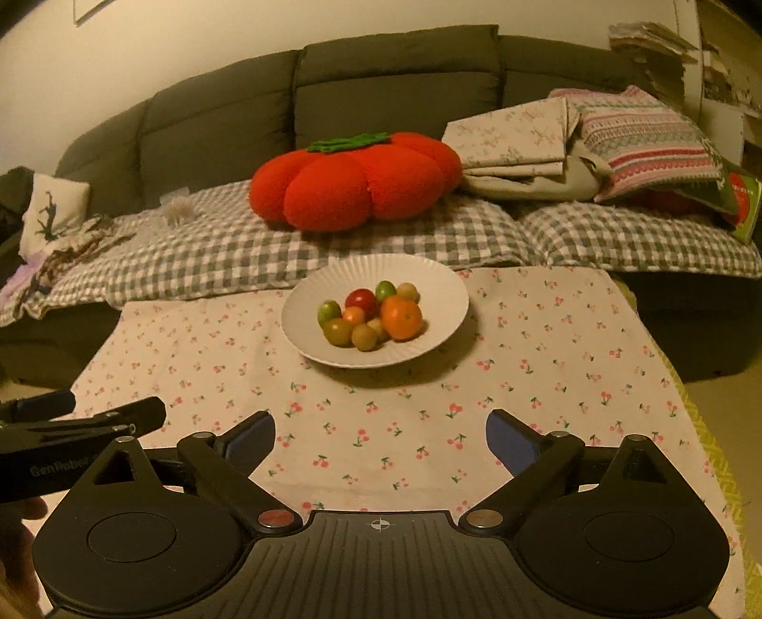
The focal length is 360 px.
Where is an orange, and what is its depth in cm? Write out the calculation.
Pixel: (400, 314)
Endpoints: (395, 295), (406, 339)
Apparent span = √((406 - 395)² + (339 - 295)²) = 45 px
Physical span ≈ 4.7 cm
Depth = focal length · physical span / apparent span = 360 · 4.7 / 45 = 37.6 cm
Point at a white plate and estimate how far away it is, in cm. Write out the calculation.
Pixel: (443, 304)
Endpoints: (281, 318), (468, 303)
Apparent span = √((468 - 281)² + (318 - 303)²) = 188 px
Physical span ≈ 20.8 cm
Depth = focal length · physical span / apparent span = 360 · 20.8 / 188 = 39.8 cm
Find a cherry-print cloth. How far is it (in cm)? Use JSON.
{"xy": [551, 346], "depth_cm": 35.8}
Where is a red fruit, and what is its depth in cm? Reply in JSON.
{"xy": [361, 297], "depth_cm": 41.7}
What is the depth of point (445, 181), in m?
0.513
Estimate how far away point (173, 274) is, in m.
0.517
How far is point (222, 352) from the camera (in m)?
0.413
